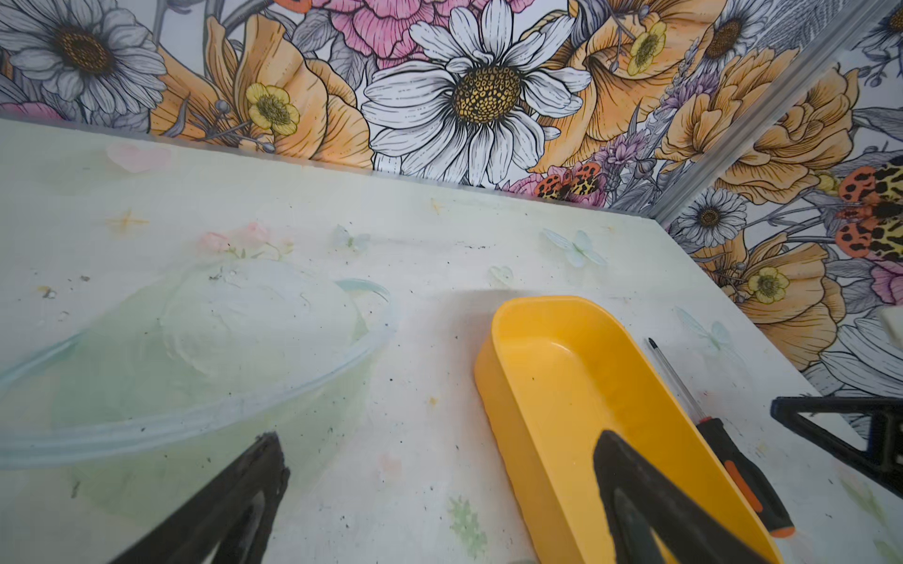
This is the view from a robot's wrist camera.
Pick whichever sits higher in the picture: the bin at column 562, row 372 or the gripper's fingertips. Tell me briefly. In the picture, the bin at column 562, row 372 appears higher than the gripper's fingertips.
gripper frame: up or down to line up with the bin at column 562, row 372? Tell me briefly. Go down.
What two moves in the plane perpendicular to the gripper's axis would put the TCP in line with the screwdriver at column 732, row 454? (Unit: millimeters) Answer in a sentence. The gripper should go 300 millimetres to the right and 216 millimetres down.
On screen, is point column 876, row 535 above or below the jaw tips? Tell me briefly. Point column 876, row 535 appears below the jaw tips in the image.
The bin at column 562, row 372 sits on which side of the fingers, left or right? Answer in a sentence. To reach the bin at column 562, row 372, the hand has to go right.
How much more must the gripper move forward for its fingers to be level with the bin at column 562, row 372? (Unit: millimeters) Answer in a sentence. Counting only the direction the gripper points, the bin at column 562, row 372 is ahead of the jaw tips by 191 millimetres.
